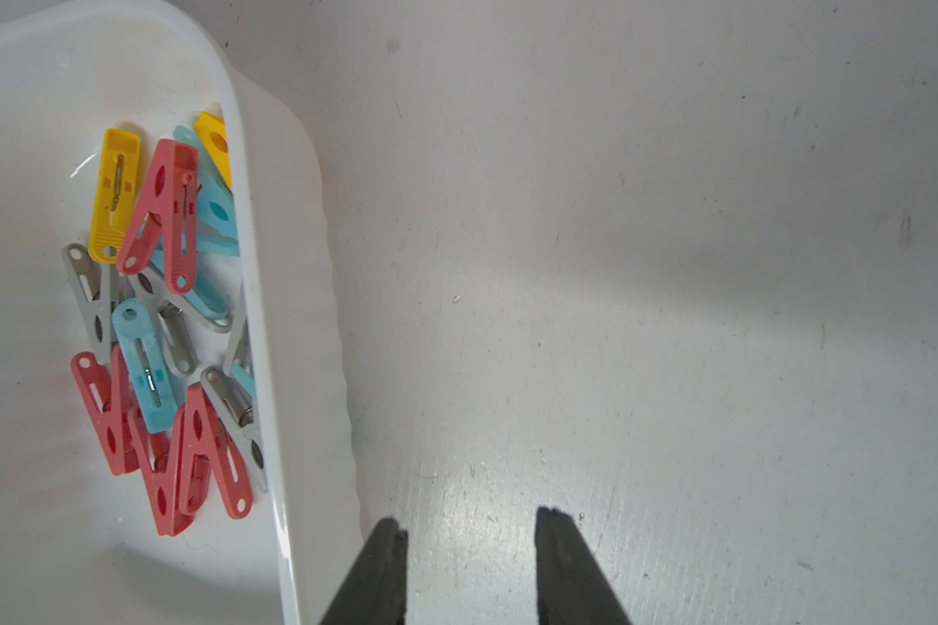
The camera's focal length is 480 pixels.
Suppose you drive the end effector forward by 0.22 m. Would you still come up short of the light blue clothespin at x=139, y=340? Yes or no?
no
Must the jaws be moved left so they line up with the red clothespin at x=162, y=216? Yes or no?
yes
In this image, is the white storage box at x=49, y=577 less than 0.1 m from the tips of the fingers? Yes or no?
no
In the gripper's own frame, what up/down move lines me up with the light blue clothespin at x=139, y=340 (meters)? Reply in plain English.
The up/down offset of the light blue clothespin at x=139, y=340 from the tool axis, in the gripper's frame, is 0.033 m down.
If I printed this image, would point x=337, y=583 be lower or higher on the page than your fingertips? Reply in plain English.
Point x=337, y=583 is lower in the image.
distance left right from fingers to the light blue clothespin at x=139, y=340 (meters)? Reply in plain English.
The arm's lateral step to align the jaws with the light blue clothespin at x=139, y=340 is 0.122 m to the left.
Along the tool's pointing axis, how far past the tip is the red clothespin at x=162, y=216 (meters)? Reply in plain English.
Along the gripper's pointing direction, the red clothespin at x=162, y=216 lies ahead of the fingertips by 0.114 m.
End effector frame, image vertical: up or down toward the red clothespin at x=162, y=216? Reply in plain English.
Going by the hand-eye camera, the hand must shift toward the red clothespin at x=162, y=216 up.
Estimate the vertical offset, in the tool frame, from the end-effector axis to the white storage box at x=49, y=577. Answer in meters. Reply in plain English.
The TCP, moving up or down in the gripper frame to center on the white storage box at x=49, y=577, needs to go 0.117 m down.
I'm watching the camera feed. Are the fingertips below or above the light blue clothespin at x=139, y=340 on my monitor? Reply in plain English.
In the 2D image, the fingertips are below the light blue clothespin at x=139, y=340.
